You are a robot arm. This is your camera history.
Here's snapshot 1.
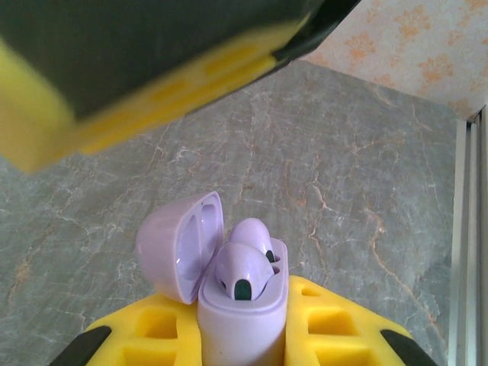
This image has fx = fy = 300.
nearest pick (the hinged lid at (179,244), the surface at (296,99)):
hinged lid at (179,244)
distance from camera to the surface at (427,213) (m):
0.356
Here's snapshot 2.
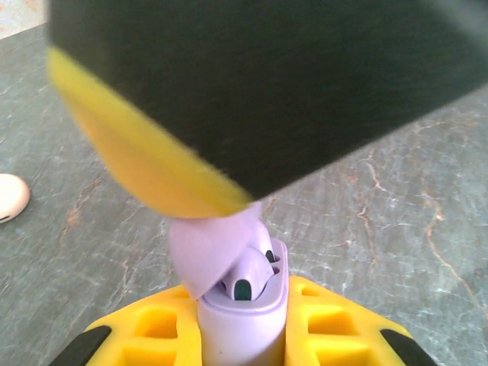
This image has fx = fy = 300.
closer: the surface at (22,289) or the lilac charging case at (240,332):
lilac charging case at (240,332)
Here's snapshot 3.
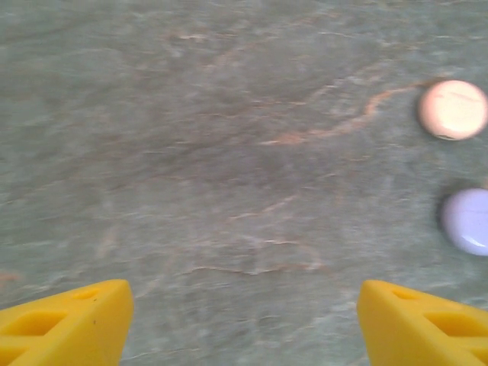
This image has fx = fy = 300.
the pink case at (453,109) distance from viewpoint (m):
0.234
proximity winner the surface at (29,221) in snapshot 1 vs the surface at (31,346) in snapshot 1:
surface at (31,346) in snapshot 1
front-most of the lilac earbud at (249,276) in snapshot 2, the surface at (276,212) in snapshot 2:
lilac earbud at (249,276) in snapshot 2
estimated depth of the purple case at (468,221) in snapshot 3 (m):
0.213
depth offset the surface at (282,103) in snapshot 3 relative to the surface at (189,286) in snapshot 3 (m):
0.036
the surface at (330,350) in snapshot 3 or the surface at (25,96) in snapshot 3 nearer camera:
surface at (330,350) in snapshot 3
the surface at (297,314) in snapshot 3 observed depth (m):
0.216
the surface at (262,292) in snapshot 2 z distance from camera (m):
0.066
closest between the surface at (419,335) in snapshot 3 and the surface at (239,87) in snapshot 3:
surface at (419,335) in snapshot 3
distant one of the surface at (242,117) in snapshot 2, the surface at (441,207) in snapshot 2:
surface at (441,207) in snapshot 2
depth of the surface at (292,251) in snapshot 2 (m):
0.271
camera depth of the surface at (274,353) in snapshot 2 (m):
0.063
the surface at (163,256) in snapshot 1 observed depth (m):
0.062
